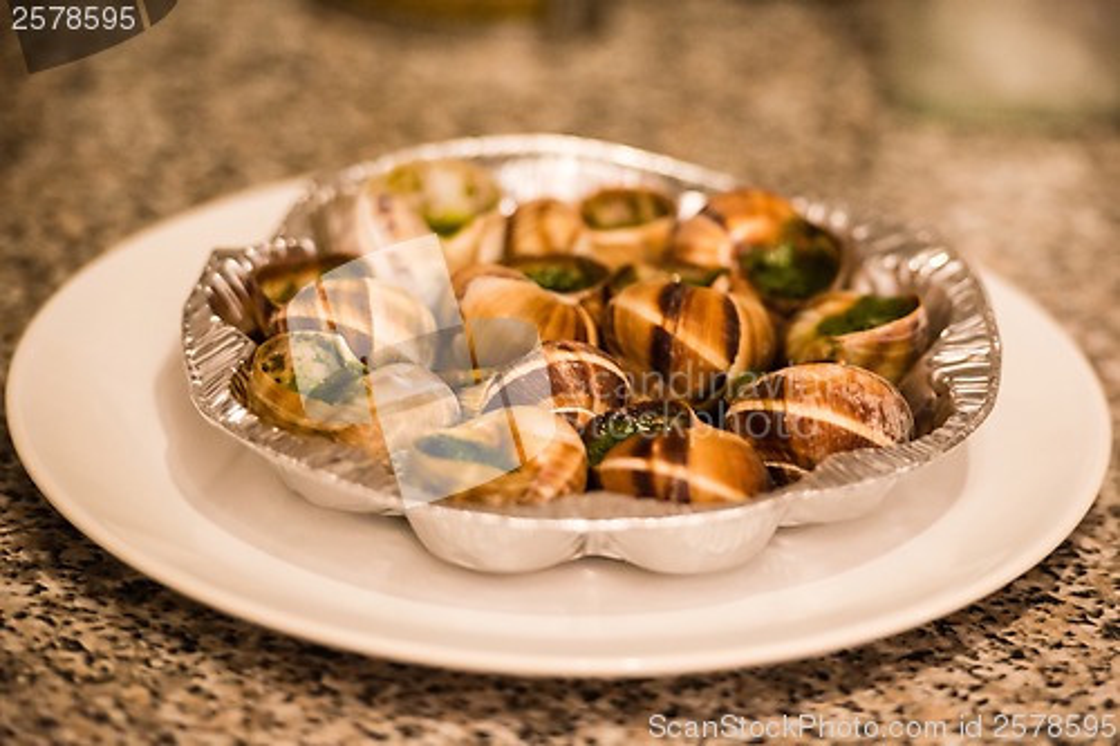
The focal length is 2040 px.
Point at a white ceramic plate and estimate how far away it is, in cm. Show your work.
Location: (554, 614)
Edges: (16, 444), (1047, 552)
Size in pixels = sqrt((1047 - 16)**2 + (552 - 444)**2) = 1037 px
True size ~ 21.4 cm
Depth = focal length * true size / size in pixels = 2040 * 21.4 / 1037 = 42.1 cm
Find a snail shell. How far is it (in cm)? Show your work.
Location: (346, 393)
Edges: (252, 370), (455, 420)
Size in pixels = sqrt((455 - 252)**2 + (420 - 370)**2) = 209 px
True size ~ 4.3 cm
Depth = focal length * true size / size in pixels = 2040 * 4.3 / 209 = 42.0 cm
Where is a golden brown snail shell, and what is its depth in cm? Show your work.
Location: (818, 413)
Edges: (726, 415), (908, 411)
Size in pixels = sqrt((908 - 726)**2 + (415 - 411)**2) = 182 px
True size ~ 3.8 cm
Depth = focal length * true size / size in pixels = 2040 * 3.8 / 182 = 42.6 cm
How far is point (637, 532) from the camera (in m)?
0.396
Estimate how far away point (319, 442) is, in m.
0.413
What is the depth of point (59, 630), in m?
0.408
